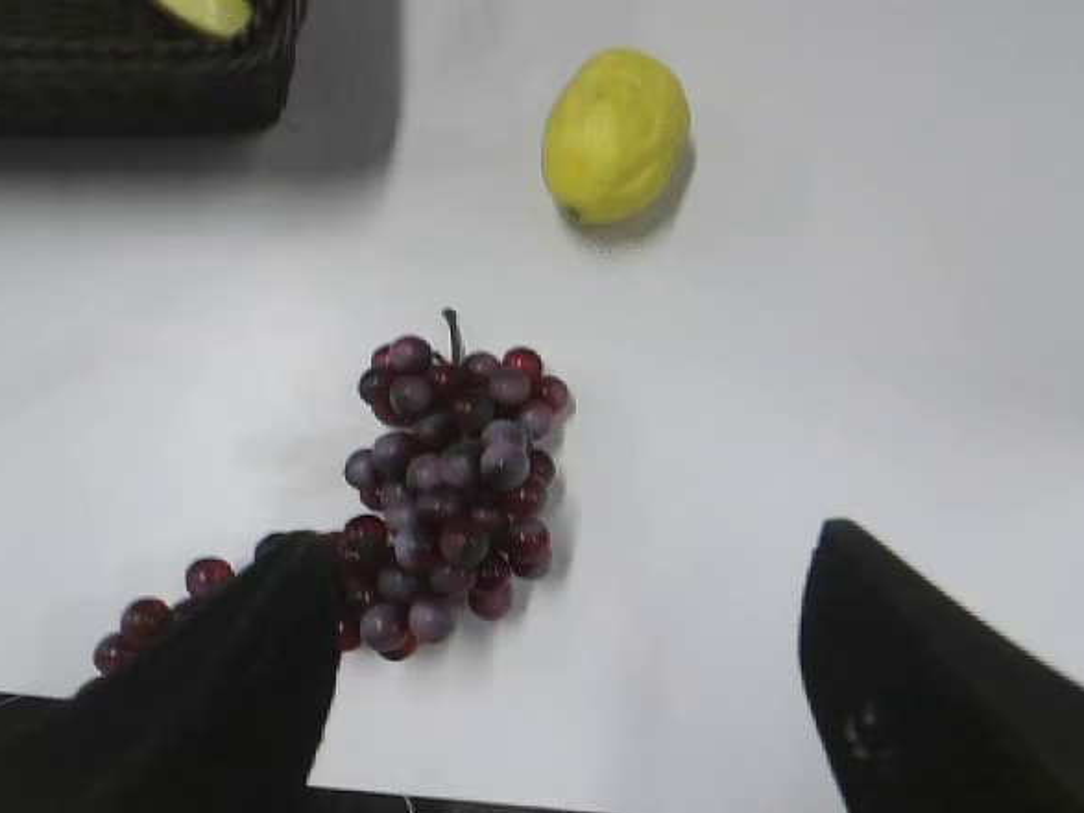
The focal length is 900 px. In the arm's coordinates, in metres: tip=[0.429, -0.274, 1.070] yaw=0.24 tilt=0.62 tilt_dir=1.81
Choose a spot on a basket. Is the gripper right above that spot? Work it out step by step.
Basket: at (139, 74)
Spot straight below the gripper: (563, 591)
Error right in the picture ≈ -0.156 m
Error up in the picture ≈ 0.190 m
Picture right, in the arm's axes = (cos(yaw), sin(yaw)) = (cos(0.24), sin(0.24)) = (0.971, 0.238)
Picture up, in the arm's axes = (-sin(yaw), cos(yaw)) = (-0.238, 0.971)
Move = error right × picture right + error up × picture up = -0.156 × (0.971, 0.238) + 0.190 × (-0.238, 0.971) = (-0.197, 0.147) m
New position = tip + move = (0.429, -0.274) + (-0.197, 0.147) = (0.232, -0.127) m
Distance to move = √((-0.197)² + 0.147²) = 0.246 m
Lined up (within 0.02 m)? 0.246 ≥ 0.02, so no
